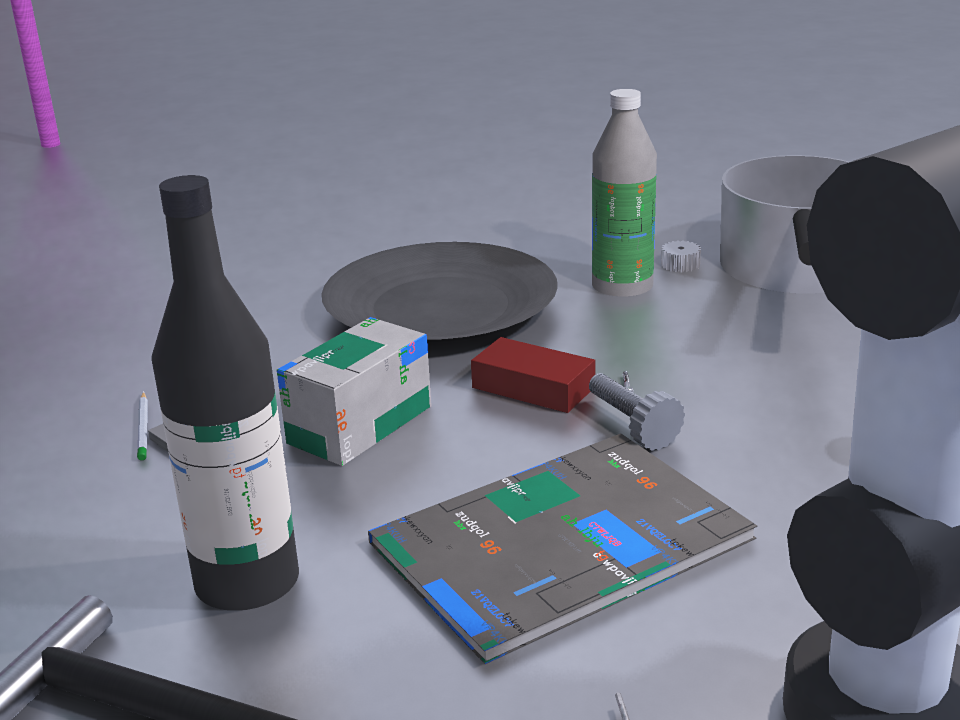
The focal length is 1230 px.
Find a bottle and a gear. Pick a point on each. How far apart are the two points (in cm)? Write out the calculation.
Bottle: pixel (623, 201), depth ≈ 124.5 cm
Gear: pixel (680, 256), depth ≈ 133.6 cm
Gap in the image plane ≈ 8.7 cm
Depth gap = 133.6 − 124.5 = 9.1 cm
Total distance = √(gap in the image plane² + depth gap²) = √(8.7² + 9.1²) = 12.6 cm
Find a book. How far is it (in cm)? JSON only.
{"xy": [557, 543], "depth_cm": 89.4}
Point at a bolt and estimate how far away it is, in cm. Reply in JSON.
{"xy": [646, 414], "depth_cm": 99.8}
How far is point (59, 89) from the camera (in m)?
2.15
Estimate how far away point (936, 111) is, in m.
1.83
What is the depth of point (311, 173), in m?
1.69
